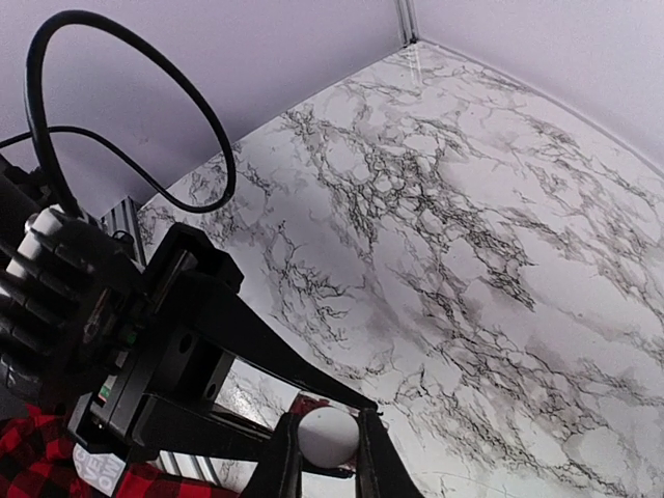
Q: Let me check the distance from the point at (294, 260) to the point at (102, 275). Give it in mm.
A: 401
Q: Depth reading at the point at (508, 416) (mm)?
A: 284
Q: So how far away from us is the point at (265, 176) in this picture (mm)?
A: 564
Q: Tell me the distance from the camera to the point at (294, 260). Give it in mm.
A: 456
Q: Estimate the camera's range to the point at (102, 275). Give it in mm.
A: 55
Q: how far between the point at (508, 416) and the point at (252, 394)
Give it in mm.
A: 269
